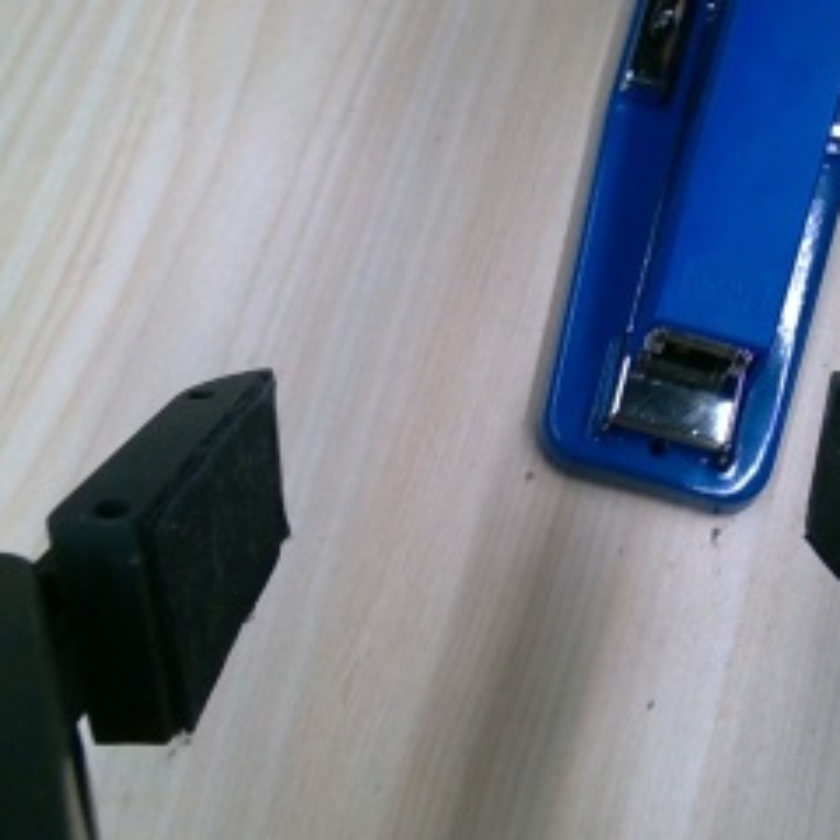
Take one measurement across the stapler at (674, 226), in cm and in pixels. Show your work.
True span ≈ 5.3 cm
Opposite edges: (585, 204), (823, 263)
Span in the image = √((823 - 585)² + (263 - 204)²) = 245 px
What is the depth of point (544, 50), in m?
0.19
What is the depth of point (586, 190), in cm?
17.9
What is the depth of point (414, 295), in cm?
17.2
